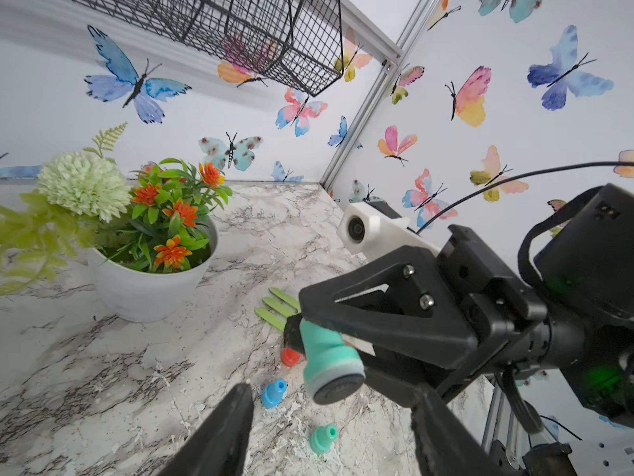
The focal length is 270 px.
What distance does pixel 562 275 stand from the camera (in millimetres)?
142

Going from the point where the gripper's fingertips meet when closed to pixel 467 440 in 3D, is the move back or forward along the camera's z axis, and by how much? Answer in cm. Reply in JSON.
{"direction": "back", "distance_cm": 3.3}

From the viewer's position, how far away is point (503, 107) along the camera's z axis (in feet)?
1.913

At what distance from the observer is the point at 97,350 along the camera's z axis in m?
0.304

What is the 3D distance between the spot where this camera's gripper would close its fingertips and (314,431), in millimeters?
314

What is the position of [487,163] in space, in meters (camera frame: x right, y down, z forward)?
(0.409, -0.165, 0.619)

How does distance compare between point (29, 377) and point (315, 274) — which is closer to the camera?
point (29, 377)

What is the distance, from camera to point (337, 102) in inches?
27.99

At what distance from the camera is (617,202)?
121 millimetres

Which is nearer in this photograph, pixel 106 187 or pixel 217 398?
pixel 106 187

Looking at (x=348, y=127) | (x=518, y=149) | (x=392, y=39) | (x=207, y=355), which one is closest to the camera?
(x=207, y=355)

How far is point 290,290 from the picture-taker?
50.2cm

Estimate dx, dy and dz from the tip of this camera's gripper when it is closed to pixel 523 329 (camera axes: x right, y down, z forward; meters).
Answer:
(0.084, -0.016, 0.015)

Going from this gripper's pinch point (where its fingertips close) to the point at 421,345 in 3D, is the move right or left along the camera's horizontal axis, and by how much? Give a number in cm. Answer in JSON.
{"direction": "right", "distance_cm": 4.0}

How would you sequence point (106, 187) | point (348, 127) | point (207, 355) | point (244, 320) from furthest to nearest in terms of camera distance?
point (348, 127) → point (244, 320) → point (207, 355) → point (106, 187)

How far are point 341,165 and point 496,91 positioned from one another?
44.4 cm

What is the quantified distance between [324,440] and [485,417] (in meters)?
0.414

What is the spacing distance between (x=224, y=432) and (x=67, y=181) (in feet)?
0.834

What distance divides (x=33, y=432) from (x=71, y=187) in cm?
20.5

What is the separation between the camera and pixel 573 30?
49.1 cm

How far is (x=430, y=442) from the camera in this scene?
6.8 cm

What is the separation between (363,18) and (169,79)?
1.298 ft

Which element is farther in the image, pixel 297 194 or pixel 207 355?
pixel 297 194

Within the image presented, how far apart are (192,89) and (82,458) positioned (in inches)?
19.02

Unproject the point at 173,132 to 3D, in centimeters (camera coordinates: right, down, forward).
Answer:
(-26.2, -18.0, 50.6)

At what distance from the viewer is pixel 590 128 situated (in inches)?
19.62

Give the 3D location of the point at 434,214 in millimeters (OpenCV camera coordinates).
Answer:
(323, -58, 715)
